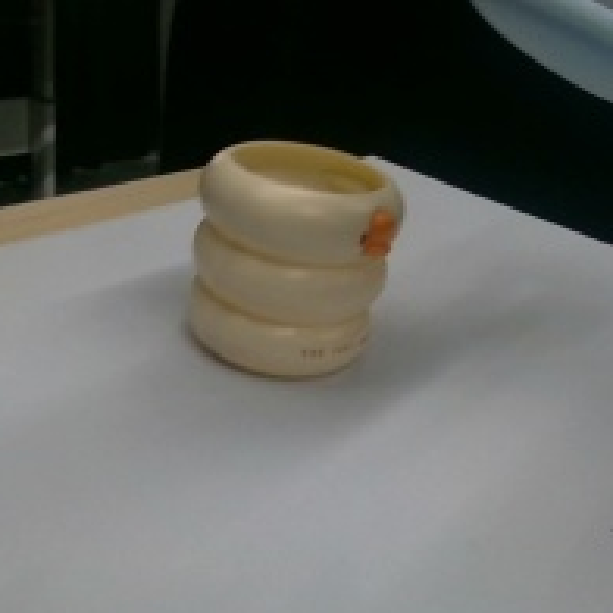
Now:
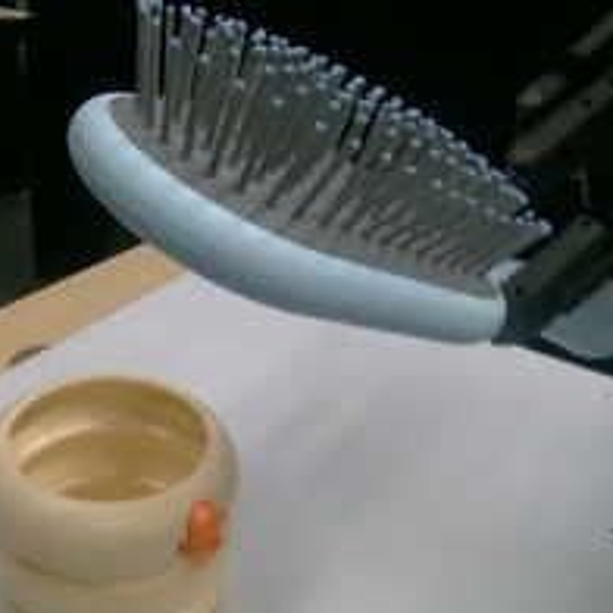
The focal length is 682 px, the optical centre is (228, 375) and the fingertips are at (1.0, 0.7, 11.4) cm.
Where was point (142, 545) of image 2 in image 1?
[332, 231]
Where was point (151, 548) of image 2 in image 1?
[339, 235]
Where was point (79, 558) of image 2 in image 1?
[280, 231]
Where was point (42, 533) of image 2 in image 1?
[256, 210]
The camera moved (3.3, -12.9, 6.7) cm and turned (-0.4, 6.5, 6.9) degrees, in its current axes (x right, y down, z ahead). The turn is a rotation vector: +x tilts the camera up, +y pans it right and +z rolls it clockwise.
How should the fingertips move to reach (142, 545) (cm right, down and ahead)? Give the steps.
Same point in image 1: (332, 231)
Lens distortion: small
Corrected for the turn = (332, 231) rotated by (0.4, -6.5, -6.9) degrees = (236, 221)
Shift in y = 221 - 545 = -324 px
Pixels from centre = 221 - 375 = -154 px
Depth = (focal length · move down - pixels from centre · move ahead) / shift = (682 · (-12.9) - (-154) · 6.7) / (-324) = (-8797.8 - (-1031.8)) / (-324) = -7766 / (-324) = 24.0 cm
Right of the camera = (x - centre x) · depth / focal length = (142 - 228) · 24.0 / 682 = -3.0 cm
Down from the camera = (y - centre y) · depth / focal length = (545 - 375) · 24.0 / 682 = 6.0 cm
From the fingertips = (right, down, depth) - fingertips = (-3.0, 6.0, 24.0) - (1.0, 0.7, 11.4) = (-4.0, 5.3, 12.6) cm
Would the fingertips close on that exact spot? no
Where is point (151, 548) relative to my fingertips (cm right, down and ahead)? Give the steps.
Same point in image 1: (339, 235)
Lens distortion: small
Corrected for the turn = (339, 235) rotated by (0.4, -6.5, -6.9) degrees = (243, 224)
Shift in y = 224 - 548 = -324 px
Pixels from centre = 224 - 375 = -151 px
Depth = (focal length · move down - pixels from centre · move ahead) / shift = (682 · (-12.9) - (-151) · 6.7) / (-324) = (-8797.8 - (-1011.7)) / (-324) = -7786.1 / (-324) = 24.0 cm
Right of the camera = (x - centre x) · depth / focal length = (151 - 228) · 24.0 / 682 = -2.7 cm
Down from the camera = (y - centre y) · depth / focal length = (548 - 375) · 24.0 / 682 = 6.1 cm
From the fingertips = (right, down, depth) - fingertips = (-2.7, 6.1, 24.0) - (1.0, 0.7, 11.4) = (-3.7, 5.4, 12.6) cm
Would the fingertips close on that exact spot? no
